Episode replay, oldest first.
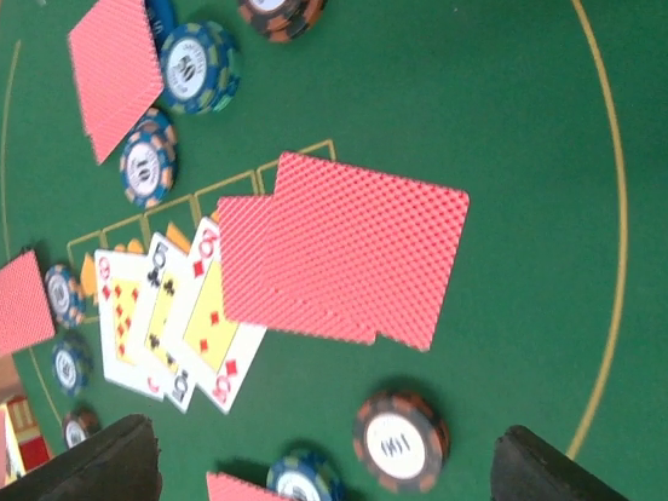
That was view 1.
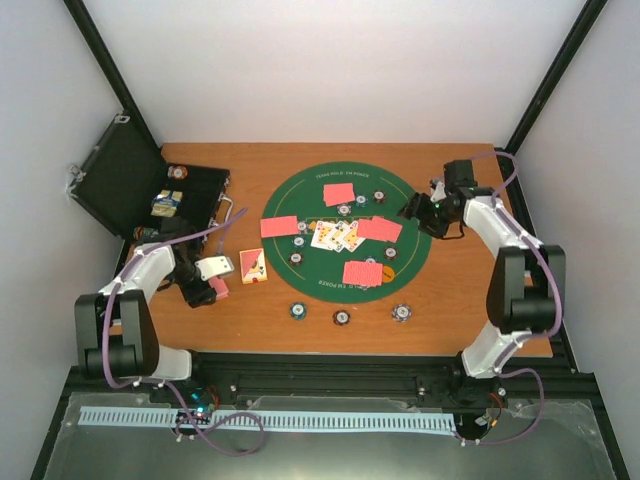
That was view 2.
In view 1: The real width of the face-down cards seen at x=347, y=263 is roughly seventy-six millimetres.
